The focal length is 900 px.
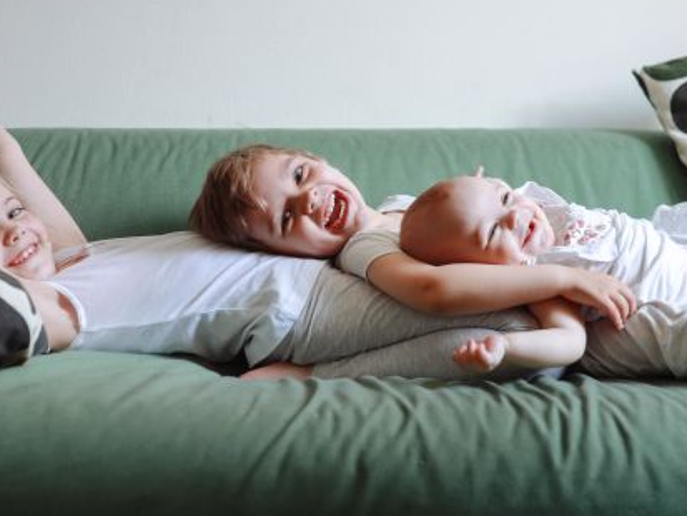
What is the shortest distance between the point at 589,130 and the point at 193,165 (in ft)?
2.70

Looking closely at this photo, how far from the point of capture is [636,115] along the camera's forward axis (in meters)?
2.14

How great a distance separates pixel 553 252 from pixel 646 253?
15cm

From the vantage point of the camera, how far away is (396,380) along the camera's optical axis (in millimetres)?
1209

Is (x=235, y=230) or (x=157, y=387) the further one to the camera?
(x=235, y=230)

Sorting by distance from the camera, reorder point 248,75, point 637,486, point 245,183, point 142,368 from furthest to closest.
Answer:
point 248,75 → point 245,183 → point 142,368 → point 637,486

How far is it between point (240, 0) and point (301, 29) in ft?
0.48

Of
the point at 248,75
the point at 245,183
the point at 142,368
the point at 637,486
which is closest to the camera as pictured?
the point at 637,486

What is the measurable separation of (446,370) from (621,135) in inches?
33.5

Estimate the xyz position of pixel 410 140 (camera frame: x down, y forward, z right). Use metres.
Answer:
(-0.23, 1.79, 0.13)

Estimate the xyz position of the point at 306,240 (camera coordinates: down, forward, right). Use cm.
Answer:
(-3, 145, -6)

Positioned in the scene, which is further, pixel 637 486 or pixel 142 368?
pixel 142 368

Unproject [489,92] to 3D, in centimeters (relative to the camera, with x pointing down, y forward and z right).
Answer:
(-38, 206, 33)

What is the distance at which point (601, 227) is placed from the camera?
142 cm

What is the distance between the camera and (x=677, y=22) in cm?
212

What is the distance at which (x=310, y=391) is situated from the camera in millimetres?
1116

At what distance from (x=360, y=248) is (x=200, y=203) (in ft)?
0.99

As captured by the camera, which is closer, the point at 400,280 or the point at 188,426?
the point at 188,426

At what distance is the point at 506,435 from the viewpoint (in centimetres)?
100

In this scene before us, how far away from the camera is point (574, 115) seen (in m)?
2.10

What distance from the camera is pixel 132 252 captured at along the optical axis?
1.46m

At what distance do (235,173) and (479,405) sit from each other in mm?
588

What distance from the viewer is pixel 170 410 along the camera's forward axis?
1.01m
